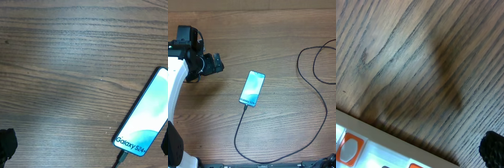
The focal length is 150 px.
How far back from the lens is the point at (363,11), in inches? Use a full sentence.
From where the picture was taken, the point at (363,11) is about 4.4 in away.
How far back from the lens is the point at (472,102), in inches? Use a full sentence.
From where the picture was taken, the point at (472,102) is about 4.8 in away.
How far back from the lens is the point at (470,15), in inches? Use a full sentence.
From where the picture was taken, the point at (470,15) is about 4.3 in away.
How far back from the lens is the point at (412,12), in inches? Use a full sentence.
From where the picture was taken, the point at (412,12) is about 4.3 in away.
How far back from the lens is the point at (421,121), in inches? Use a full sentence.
From where the picture was taken, the point at (421,121) is about 5.0 in away.
